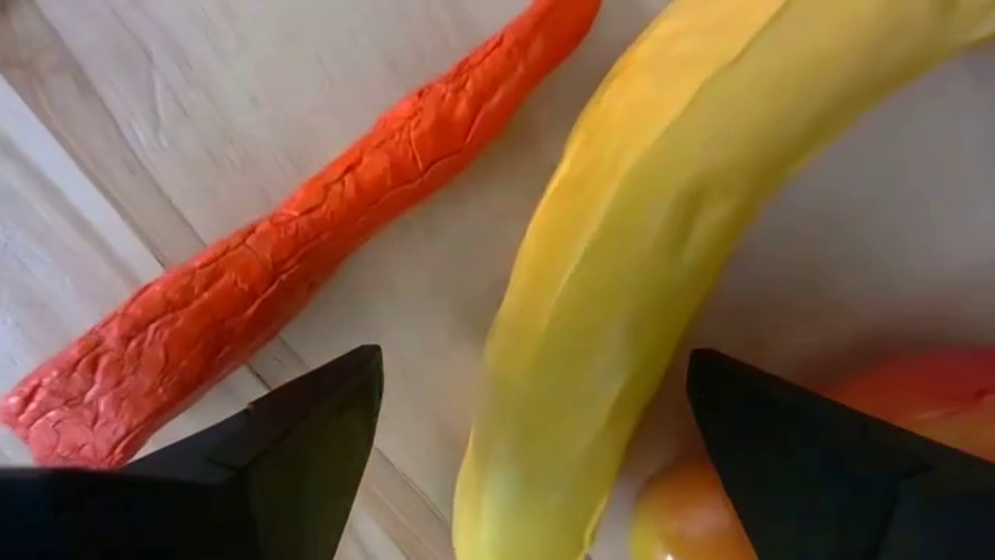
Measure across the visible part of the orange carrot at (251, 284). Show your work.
Actual size ≈ 13.8 cm
Edges: (33, 451), (588, 28)
Size in pixels = √((588 - 33)² + (451 - 28)²) = 698 px
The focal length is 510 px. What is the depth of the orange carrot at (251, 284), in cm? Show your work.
Depth = focal length × actual size / size in pixels = 510 × 13.8 / 698 = 10.1 cm
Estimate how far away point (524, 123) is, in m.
0.111
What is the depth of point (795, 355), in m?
0.127
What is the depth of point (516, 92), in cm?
9.7
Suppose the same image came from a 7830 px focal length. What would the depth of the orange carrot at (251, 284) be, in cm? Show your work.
Depth = focal length × actual size / size in pixels = 7830 × 13.8 / 698 = 154.8 cm
